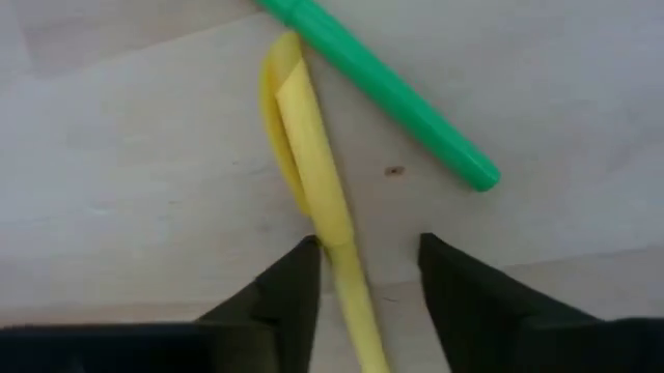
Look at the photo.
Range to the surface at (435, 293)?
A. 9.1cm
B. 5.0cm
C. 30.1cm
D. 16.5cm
A
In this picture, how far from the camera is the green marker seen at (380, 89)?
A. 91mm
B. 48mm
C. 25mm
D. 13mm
A
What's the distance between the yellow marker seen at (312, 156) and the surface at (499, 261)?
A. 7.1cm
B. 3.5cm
A
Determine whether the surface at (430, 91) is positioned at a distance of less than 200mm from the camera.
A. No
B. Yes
B
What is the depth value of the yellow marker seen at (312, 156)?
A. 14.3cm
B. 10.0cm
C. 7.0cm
B
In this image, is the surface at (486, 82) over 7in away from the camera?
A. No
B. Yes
A
